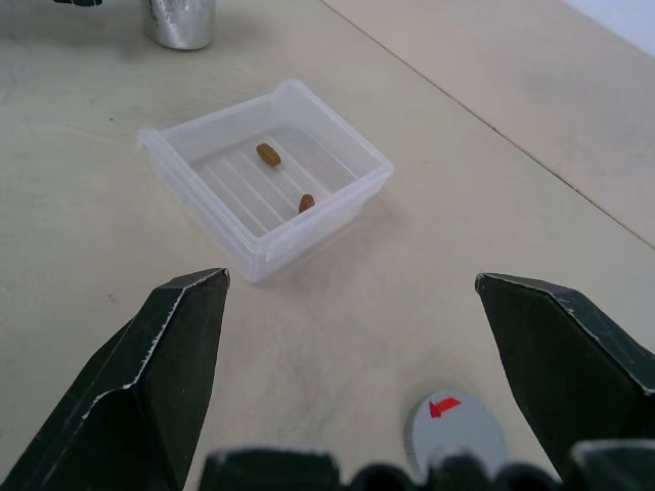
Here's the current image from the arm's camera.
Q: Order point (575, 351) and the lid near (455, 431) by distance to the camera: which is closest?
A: Point (575, 351)
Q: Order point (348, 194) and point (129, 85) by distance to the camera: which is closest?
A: Point (348, 194)
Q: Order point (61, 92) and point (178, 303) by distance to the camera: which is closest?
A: Point (178, 303)
